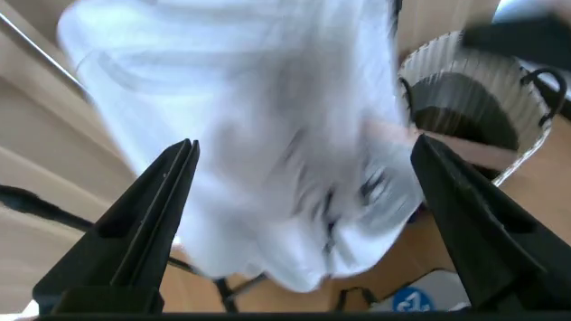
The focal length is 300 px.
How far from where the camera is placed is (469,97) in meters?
0.892

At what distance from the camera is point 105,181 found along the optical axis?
759 mm

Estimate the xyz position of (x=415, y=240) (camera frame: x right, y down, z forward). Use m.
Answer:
(0.454, 0.282, 1.027)

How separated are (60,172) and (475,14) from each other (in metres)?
1.240

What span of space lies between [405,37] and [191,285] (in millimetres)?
1144

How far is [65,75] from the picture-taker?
526 mm

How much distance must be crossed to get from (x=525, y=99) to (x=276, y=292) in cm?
93.8

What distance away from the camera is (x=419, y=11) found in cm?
80.1

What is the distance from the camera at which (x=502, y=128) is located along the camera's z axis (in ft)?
2.670

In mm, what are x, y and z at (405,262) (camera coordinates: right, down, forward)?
(409, 348, 1000)

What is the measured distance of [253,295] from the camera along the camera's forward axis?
3.504ft

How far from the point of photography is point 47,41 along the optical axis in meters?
0.471

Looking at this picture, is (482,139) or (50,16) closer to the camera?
(50,16)

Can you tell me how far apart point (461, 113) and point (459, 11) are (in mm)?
307

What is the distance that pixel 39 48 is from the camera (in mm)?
471

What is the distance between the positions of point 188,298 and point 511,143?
1.186 meters

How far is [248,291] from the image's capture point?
1080 mm

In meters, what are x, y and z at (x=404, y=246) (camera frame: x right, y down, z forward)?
(0.417, 0.301, 1.028)

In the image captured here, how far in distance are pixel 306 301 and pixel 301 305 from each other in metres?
0.022

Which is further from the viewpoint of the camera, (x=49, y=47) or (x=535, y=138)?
(x=535, y=138)
